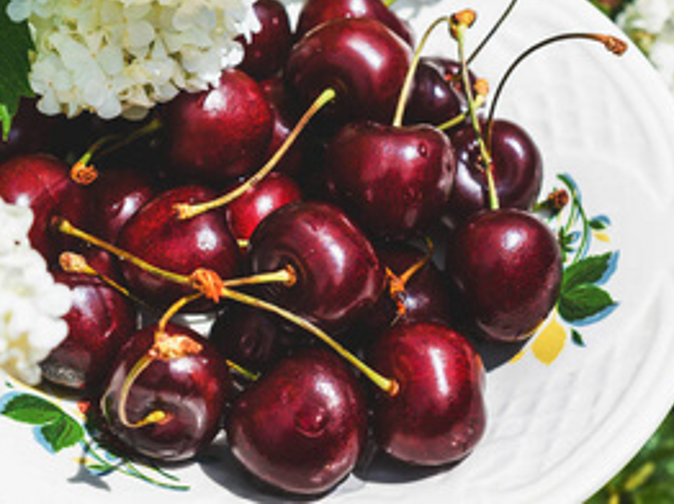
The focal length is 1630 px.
the dark red cherry at column 428, row 394 physical width: 2.5 centimetres
Euclidean distance the green cherry stem at column 320, row 335 to the dark red cherry at column 428, row 394: 2.1 centimetres
the cherry stem at column 474, row 122 z-depth: 30.8 centimetres
